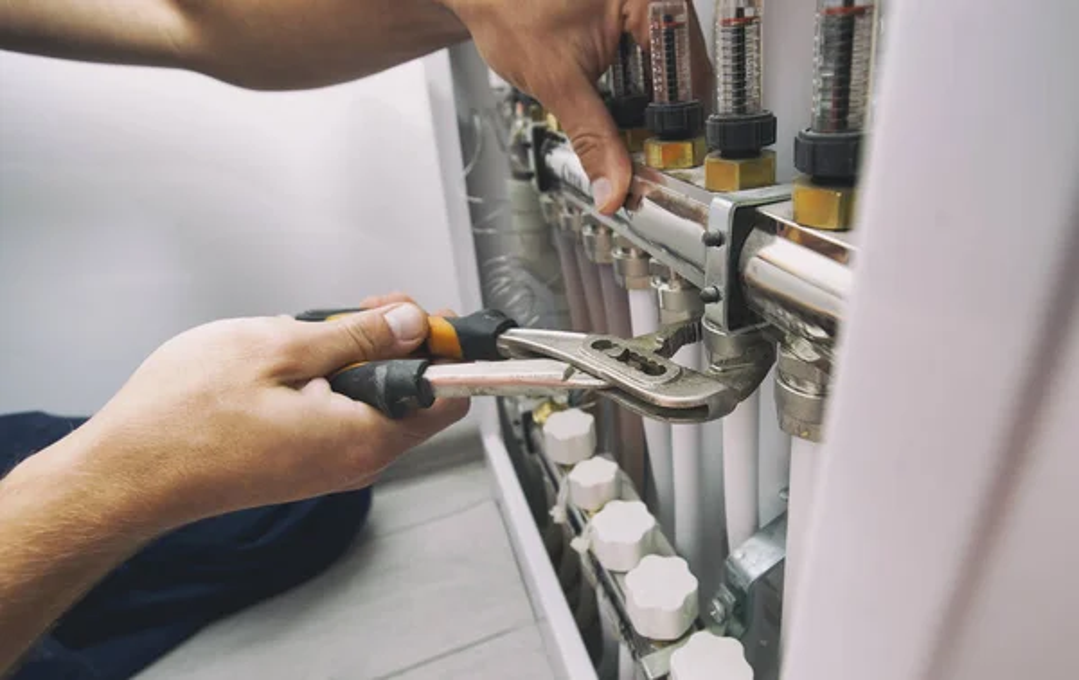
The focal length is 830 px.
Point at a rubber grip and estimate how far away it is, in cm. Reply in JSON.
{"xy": [446, 333], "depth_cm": 44.8}
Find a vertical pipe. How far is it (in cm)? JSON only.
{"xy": [653, 427], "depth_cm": 50.5}
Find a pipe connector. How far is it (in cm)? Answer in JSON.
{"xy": [801, 391], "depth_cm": 30.6}
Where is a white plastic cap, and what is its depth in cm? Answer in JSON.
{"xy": [662, 598], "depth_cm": 42.0}
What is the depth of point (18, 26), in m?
0.596
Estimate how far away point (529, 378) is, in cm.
37.3
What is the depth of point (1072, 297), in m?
0.170
